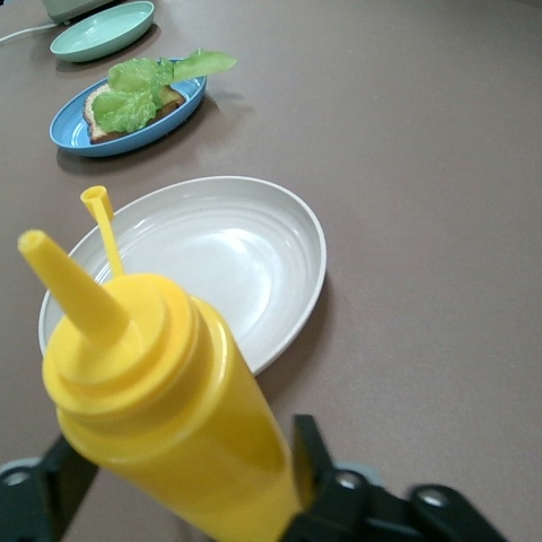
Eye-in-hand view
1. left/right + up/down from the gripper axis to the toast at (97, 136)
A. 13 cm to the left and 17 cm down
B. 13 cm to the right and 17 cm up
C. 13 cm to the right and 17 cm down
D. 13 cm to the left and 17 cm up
D.
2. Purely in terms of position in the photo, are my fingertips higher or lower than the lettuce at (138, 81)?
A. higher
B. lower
B.
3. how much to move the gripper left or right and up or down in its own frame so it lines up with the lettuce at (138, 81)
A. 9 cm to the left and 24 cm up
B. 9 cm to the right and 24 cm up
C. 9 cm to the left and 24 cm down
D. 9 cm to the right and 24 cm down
A.
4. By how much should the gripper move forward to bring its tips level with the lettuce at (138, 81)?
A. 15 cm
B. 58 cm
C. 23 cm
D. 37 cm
D.
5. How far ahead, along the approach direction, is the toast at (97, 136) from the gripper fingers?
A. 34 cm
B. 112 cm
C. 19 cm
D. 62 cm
A.
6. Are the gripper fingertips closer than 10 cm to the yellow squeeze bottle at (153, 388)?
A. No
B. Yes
B.
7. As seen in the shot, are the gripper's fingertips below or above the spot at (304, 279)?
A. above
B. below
B.
